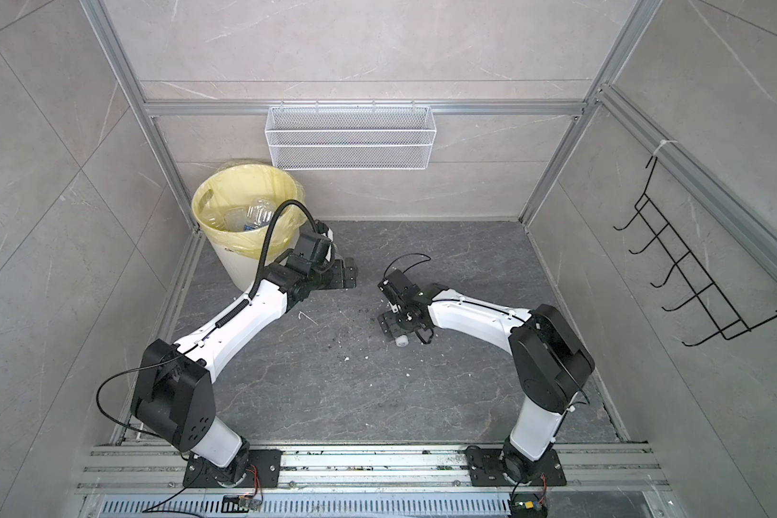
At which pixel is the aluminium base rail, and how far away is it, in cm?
(114, 483), 73.4 cm
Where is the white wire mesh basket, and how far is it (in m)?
(317, 128), 0.999 m
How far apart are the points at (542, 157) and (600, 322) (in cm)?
50.8
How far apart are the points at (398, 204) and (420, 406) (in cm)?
66.2
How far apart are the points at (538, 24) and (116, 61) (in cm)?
99.4
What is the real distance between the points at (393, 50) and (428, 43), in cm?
8.2
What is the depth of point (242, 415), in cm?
82.6
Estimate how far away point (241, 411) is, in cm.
83.0
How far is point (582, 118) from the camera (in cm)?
95.0
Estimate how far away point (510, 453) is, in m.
0.671
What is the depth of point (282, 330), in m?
0.966
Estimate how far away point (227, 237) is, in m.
0.798
